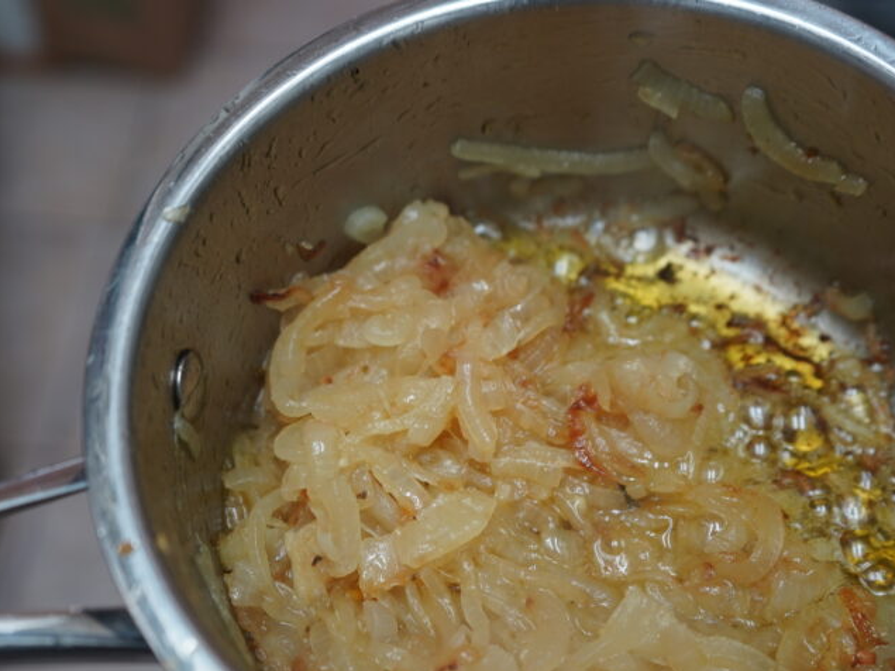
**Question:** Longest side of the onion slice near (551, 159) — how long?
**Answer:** 3.8 cm

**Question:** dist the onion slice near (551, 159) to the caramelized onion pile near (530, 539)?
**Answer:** 7.7 cm

